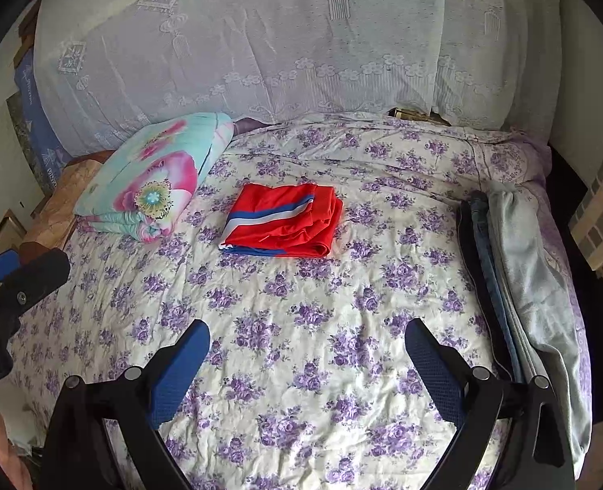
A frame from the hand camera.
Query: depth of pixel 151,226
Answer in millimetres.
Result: 494 millimetres.
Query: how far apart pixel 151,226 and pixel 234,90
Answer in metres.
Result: 0.454 metres.
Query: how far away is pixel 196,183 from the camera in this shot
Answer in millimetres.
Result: 574 millimetres.
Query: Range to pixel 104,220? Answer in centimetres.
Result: 51.5 centimetres.
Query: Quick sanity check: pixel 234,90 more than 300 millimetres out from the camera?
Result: Yep.
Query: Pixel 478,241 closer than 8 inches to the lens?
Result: Nope.
